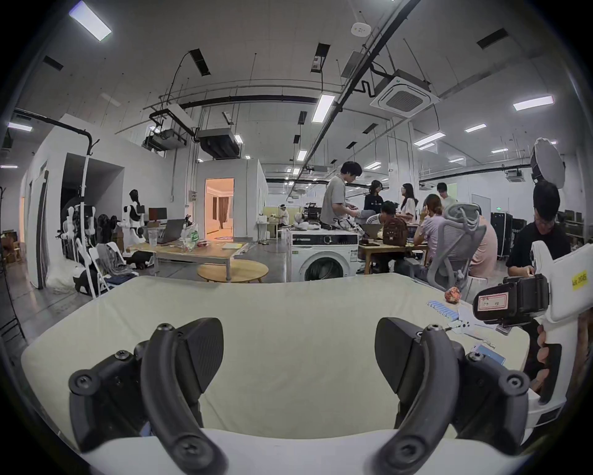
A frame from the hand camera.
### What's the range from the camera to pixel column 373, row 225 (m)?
1.732 meters.

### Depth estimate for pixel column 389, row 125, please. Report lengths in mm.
5485 millimeters.

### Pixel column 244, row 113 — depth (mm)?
5465 millimeters.

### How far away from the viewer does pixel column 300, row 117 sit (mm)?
6041 millimeters.

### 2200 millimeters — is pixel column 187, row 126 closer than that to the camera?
No.

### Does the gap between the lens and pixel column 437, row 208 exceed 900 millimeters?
Yes.

